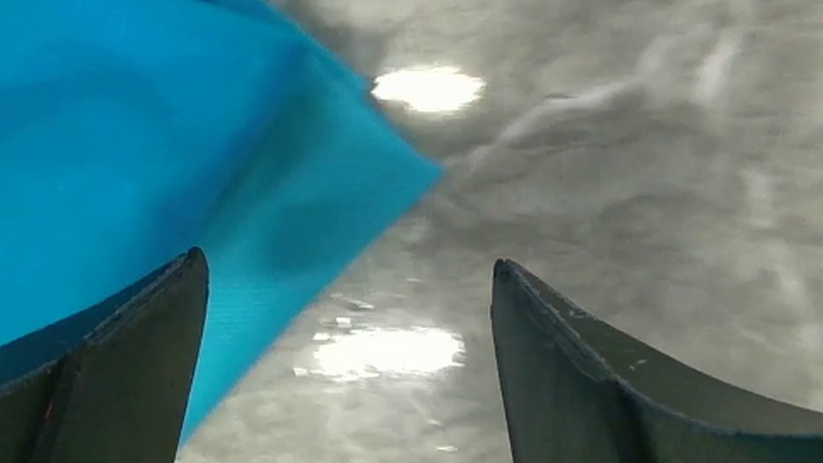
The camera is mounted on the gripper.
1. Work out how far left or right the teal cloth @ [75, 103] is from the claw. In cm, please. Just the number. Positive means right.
-6.8
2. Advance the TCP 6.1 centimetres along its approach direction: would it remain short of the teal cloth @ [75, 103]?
No.
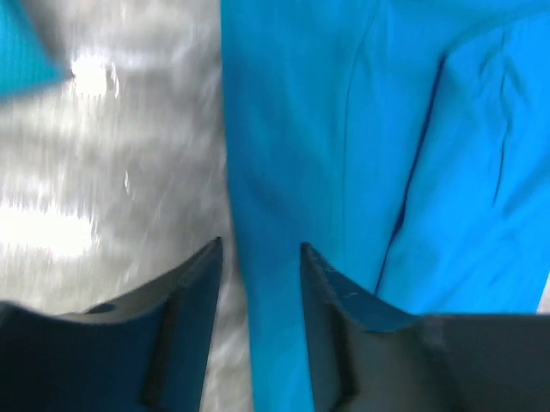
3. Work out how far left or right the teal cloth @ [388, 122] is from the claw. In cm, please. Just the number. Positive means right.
6.0
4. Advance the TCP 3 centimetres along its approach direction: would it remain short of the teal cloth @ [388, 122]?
Yes.
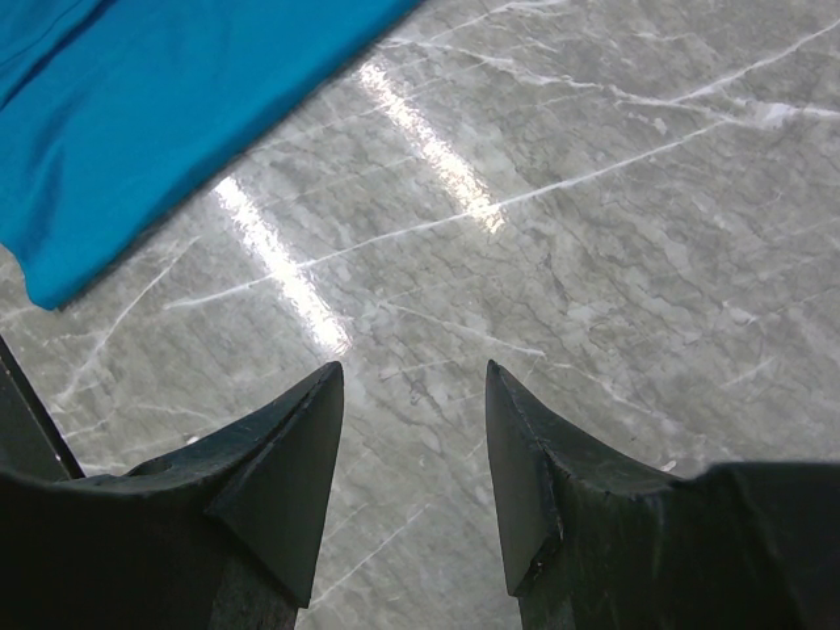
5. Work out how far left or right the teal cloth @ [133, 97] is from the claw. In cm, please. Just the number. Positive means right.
-18.2
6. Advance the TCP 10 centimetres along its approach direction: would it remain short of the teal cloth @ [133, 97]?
Yes.
